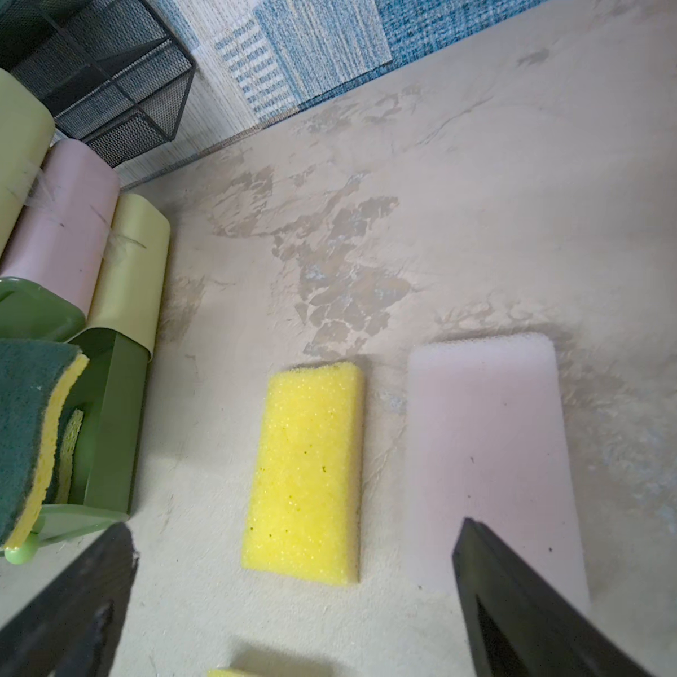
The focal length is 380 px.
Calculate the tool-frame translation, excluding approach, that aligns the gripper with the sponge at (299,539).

0.1 centimetres right, 10.4 centimetres down

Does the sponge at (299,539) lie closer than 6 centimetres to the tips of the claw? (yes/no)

No

